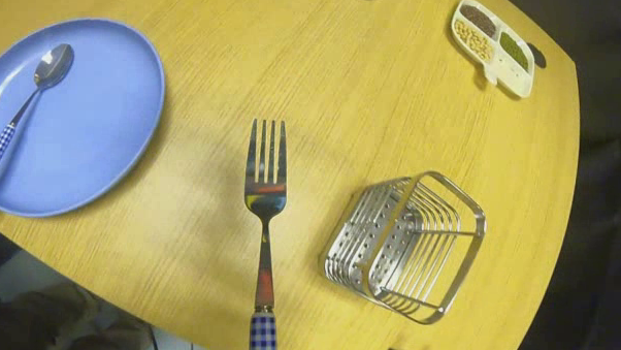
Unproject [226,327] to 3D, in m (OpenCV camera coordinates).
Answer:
(-0.069, 0.147, 0.251)

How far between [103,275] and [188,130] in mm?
159

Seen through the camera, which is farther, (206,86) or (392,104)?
(392,104)

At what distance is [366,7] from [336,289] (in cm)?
37.6

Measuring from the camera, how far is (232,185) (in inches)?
11.05

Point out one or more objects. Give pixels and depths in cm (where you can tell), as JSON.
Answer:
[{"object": "spoon", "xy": [17, 123], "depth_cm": 21.6}, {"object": "fork", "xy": [264, 196], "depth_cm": 17.2}, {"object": "round wooden table", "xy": [259, 53], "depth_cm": 31.7}, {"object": "wire cutlery holder", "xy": [406, 247]}]

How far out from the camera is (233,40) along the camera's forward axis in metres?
0.31

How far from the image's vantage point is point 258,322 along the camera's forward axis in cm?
12.2

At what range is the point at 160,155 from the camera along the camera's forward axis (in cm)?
26.6

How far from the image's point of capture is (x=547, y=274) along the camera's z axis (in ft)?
1.28

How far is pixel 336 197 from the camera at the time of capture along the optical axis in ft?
1.01

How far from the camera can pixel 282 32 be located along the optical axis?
0.33 metres

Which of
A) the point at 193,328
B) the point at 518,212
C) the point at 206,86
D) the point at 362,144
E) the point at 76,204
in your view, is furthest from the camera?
the point at 518,212

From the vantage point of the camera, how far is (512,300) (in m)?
0.36

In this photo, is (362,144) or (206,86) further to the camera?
(362,144)

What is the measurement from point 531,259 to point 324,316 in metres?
0.31

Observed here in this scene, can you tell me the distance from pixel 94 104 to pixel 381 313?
0.35 metres

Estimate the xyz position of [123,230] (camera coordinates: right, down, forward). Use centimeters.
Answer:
(-15.2, 4.8, 24.3)
